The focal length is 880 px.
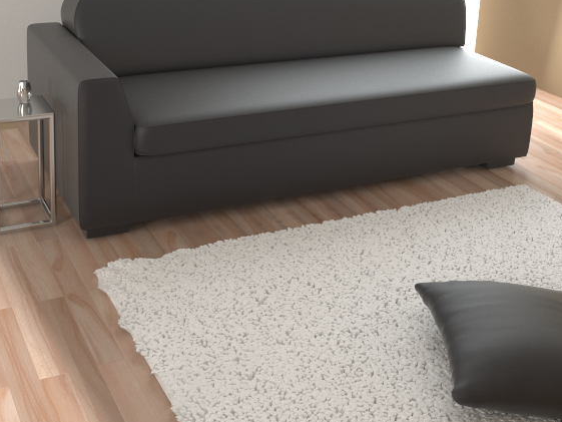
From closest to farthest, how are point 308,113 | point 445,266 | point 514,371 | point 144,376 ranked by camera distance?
point 514,371 < point 144,376 < point 445,266 < point 308,113

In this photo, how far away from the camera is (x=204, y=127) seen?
3.41m

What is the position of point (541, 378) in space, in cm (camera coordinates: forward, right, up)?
(252, 70, -44)

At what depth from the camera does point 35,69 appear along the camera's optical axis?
3.77 meters

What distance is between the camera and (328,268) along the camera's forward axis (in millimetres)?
3285

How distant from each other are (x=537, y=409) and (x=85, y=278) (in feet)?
5.12

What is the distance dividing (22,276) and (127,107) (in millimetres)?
694

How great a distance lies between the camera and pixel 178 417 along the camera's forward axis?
2.53 m

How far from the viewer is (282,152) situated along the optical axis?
12.0 feet

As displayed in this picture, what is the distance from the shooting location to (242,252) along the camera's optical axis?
3353mm

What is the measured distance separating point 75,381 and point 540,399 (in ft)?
4.26

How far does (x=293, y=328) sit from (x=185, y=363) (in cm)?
39

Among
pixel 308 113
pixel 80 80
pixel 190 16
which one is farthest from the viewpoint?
pixel 190 16

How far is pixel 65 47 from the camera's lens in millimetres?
3516

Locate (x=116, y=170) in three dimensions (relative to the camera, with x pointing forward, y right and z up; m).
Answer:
(3.34, -0.62, 0.15)

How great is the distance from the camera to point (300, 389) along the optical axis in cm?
265

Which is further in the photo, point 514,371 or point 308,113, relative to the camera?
point 308,113

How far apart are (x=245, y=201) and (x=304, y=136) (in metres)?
0.36

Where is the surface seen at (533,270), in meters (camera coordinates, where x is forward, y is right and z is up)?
(3.35, 0.93, -0.21)

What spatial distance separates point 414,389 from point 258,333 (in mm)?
513

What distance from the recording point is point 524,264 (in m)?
3.38

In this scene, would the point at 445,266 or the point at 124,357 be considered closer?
the point at 124,357

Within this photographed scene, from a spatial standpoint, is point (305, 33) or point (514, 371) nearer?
point (514, 371)
